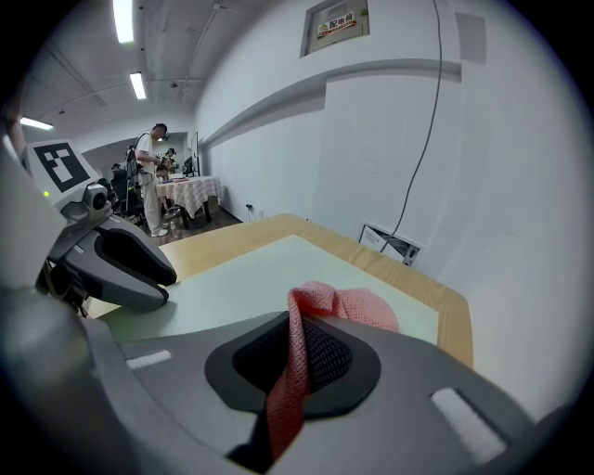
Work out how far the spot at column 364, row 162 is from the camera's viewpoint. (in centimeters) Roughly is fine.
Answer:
57 cm
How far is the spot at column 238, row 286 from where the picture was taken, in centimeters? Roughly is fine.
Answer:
14 cm
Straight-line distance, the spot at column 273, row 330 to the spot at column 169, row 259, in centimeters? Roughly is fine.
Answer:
31 cm
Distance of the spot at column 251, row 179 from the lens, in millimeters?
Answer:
1512 mm
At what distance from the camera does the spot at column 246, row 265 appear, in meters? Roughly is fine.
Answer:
0.17 m
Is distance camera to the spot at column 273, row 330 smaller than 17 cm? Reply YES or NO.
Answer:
YES
